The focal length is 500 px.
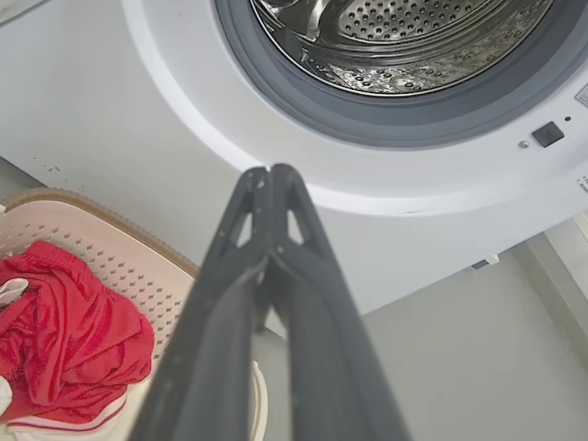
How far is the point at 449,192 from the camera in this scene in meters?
0.544

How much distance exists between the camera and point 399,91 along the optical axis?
0.519 meters

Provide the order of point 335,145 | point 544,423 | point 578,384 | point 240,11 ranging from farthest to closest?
point 578,384, point 544,423, point 335,145, point 240,11

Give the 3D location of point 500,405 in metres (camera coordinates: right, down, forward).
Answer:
(0.464, 0.414, 1.181)

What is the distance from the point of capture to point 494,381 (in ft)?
3.975

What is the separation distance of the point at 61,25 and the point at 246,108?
0.635ft

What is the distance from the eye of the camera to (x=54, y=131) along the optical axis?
529 mm

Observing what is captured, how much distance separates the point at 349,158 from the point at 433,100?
0.107 metres

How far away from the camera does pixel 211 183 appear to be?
1.816ft

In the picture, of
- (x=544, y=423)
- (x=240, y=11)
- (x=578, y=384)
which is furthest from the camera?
(x=578, y=384)

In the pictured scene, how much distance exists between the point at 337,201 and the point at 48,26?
1.138ft

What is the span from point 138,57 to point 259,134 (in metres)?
0.146

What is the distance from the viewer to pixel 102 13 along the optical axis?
16.60 inches

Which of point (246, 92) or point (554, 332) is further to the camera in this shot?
point (554, 332)

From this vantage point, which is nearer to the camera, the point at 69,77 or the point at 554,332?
the point at 69,77

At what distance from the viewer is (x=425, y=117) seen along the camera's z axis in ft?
1.643

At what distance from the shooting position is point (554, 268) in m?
1.779

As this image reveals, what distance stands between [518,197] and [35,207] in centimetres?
47.9

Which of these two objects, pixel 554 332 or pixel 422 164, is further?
pixel 554 332

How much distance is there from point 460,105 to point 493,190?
103mm

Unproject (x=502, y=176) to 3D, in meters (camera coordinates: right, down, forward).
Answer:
(0.218, -0.047, 0.521)

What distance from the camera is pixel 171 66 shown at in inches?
18.65

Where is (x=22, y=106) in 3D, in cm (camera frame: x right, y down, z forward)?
(-29.4, -12.2, 51.0)
